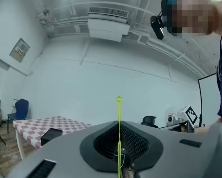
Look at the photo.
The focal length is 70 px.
[request] For this image, determine the depth of the spot at pixel <91, 73>. Answer in centimeters.
[reply] Approximately 151 cm.
[request] Answer this for the image: the spot at pixel <136, 40> closer to the camera than the spot at pixel <94, 72>?
[reply] no
[request] So how far is the spot at pixel <91, 73> from the spot at pixel <133, 31> in centimeters?
[reply] Roughly 137 cm in a straight line.
